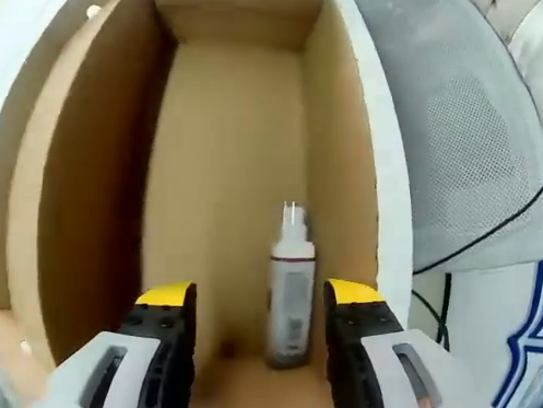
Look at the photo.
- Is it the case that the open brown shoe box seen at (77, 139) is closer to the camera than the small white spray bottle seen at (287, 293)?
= Yes
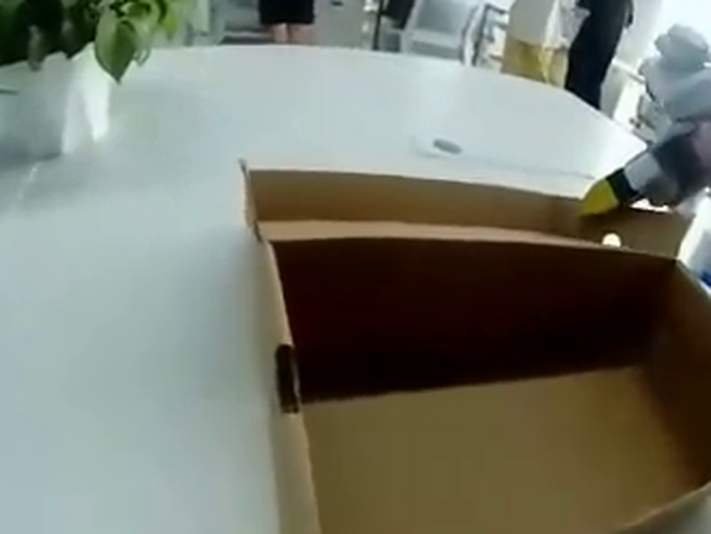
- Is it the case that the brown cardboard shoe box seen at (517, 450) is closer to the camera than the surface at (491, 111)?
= Yes
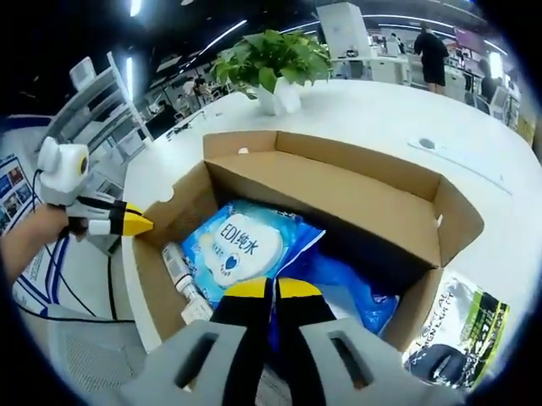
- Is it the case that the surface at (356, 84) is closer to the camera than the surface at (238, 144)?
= No
